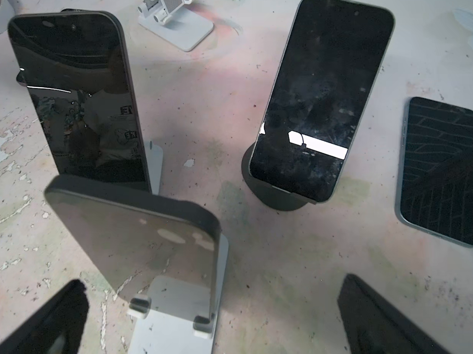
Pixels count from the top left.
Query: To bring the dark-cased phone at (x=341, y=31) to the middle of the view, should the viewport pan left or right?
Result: Right
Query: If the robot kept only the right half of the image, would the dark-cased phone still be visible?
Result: Yes
